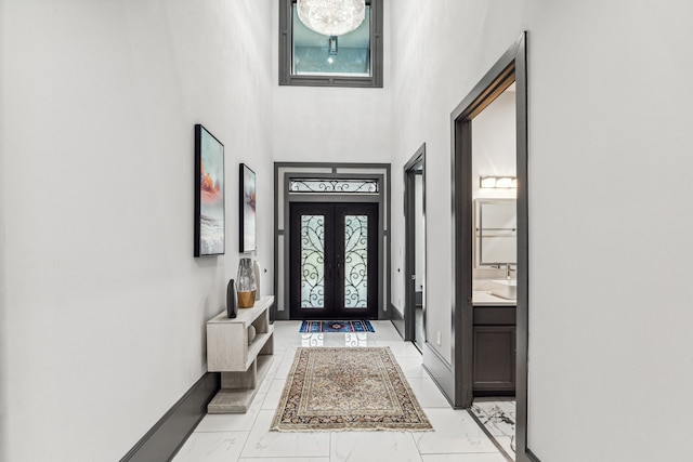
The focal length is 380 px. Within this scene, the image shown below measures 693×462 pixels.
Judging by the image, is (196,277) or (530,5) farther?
(196,277)

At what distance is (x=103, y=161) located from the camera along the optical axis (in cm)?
168

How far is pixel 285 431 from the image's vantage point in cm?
268

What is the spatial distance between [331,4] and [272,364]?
15.3 ft

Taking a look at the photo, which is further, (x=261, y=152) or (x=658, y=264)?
(x=261, y=152)

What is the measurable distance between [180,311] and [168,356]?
0.30 meters

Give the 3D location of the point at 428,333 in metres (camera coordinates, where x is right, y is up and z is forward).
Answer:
(0.83, -1.05, 3.88)

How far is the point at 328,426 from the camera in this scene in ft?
8.98

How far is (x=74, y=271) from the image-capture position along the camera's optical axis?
1.48 meters

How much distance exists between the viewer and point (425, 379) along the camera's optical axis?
3.68m

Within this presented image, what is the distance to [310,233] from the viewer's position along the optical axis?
6574 millimetres

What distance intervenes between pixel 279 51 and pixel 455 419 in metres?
6.11

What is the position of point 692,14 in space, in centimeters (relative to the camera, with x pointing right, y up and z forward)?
(93, 58, 103)

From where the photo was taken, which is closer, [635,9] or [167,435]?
[635,9]

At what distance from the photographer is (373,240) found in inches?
261

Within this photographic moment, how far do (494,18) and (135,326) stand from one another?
2.67m

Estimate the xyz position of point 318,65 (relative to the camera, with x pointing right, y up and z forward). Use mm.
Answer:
(-485, 2909, 6695)

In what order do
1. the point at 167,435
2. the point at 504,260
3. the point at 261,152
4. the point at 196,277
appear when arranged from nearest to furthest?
the point at 167,435 < the point at 196,277 < the point at 504,260 < the point at 261,152

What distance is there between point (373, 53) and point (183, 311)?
5.71 meters

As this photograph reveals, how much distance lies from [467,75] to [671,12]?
5.90 feet

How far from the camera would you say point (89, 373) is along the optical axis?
5.14 ft

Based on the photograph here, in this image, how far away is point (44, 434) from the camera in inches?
52.4

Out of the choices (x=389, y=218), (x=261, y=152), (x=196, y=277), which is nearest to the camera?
(x=196, y=277)
